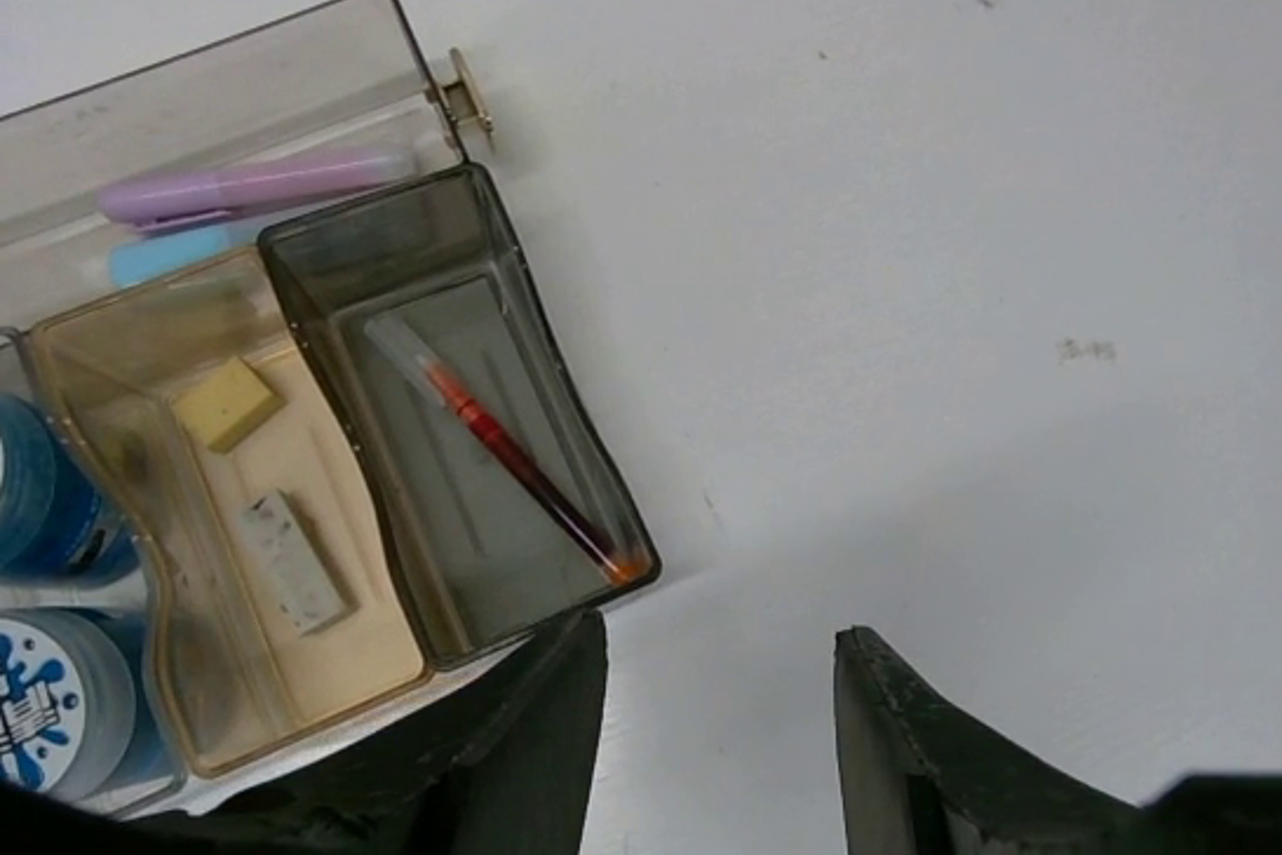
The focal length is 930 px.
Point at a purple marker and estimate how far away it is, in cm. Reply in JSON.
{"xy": [247, 189], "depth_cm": 35.7}
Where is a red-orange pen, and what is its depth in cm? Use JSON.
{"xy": [515, 466], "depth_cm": 36.2}
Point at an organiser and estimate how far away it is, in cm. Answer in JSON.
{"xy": [447, 106], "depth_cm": 34.4}
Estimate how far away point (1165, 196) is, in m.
0.408
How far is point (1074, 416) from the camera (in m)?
0.390
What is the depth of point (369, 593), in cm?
35.8
